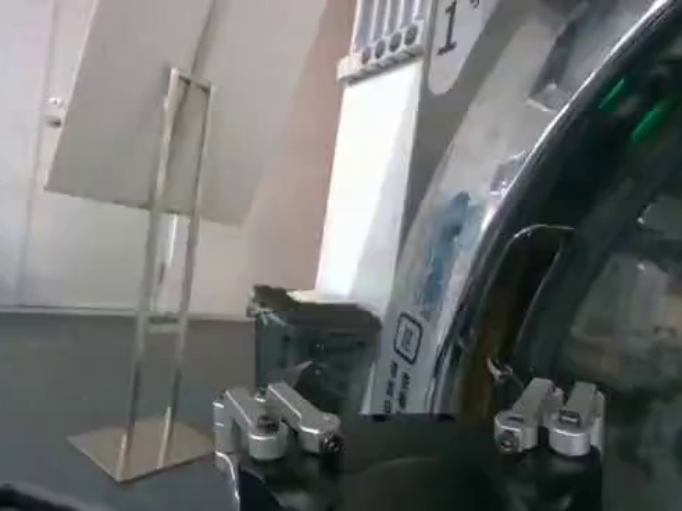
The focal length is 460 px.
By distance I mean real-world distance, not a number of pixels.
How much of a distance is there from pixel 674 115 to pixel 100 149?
4.523ft

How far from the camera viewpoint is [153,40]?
1284mm

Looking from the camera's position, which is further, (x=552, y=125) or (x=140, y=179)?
(x=140, y=179)

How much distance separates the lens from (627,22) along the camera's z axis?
0.16 m

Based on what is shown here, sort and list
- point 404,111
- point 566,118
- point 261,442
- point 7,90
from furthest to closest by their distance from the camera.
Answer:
point 7,90, point 404,111, point 566,118, point 261,442

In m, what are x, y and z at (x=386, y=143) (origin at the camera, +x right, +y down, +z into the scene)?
(0.210, -0.500, 2.064)

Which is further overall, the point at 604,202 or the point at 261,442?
the point at 604,202

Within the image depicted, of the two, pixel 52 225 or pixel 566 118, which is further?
pixel 52 225

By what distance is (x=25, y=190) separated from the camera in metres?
3.17

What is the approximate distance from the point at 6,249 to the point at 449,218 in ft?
11.95

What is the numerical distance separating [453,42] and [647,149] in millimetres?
160

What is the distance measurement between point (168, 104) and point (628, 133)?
1.38 meters

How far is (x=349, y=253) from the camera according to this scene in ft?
7.46

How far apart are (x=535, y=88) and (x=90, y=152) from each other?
1.32 meters

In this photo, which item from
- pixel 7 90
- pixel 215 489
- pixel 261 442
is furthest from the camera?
pixel 7 90

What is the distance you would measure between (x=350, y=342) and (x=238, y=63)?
3.567ft

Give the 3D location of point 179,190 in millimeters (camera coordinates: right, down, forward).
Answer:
(-503, -202, 1505)

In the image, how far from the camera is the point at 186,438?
1.44 meters

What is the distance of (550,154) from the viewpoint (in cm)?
19.1

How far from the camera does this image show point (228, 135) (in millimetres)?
1593

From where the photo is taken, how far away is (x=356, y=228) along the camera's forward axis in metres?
2.24

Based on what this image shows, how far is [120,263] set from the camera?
3475 mm

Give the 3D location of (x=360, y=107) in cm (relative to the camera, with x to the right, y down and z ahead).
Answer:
(10.0, -71.9, 225.8)
